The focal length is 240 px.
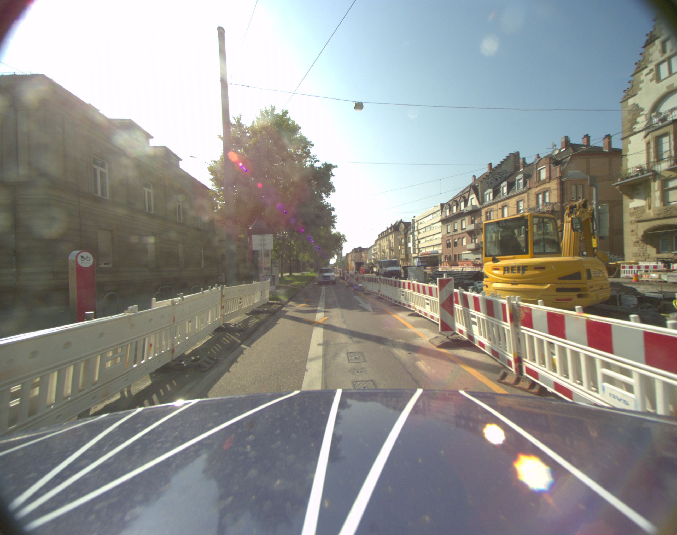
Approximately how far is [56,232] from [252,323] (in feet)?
36.0

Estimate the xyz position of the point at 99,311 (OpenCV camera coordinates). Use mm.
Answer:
(-6063, 1041, 5999)

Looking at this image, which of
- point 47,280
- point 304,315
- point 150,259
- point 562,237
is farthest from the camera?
point 150,259

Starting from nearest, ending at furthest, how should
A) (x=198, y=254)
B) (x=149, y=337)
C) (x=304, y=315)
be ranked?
(x=149, y=337), (x=304, y=315), (x=198, y=254)

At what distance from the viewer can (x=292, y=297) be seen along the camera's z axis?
13906 mm

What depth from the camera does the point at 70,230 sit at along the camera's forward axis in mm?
11160

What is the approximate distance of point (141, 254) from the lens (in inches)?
608

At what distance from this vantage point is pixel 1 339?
5.97 meters

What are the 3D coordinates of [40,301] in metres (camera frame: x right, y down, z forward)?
(-12.92, 1.35, 10.26)

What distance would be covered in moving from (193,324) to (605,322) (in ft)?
26.7

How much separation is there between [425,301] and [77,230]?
16009 millimetres

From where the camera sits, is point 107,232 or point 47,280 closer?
point 47,280

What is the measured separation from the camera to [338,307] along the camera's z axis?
1054cm

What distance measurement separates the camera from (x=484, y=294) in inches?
225

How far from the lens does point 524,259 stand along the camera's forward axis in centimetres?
526

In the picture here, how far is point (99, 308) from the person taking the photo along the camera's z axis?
236 inches

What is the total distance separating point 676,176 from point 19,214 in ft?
134

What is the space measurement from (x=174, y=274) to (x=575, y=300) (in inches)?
887

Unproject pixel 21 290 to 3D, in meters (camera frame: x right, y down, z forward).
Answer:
(-13.61, 0.88, 10.18)

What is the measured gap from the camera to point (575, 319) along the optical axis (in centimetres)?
507

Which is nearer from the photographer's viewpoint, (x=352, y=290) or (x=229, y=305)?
(x=229, y=305)

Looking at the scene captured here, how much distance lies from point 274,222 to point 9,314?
666 inches

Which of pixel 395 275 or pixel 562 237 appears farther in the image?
pixel 395 275
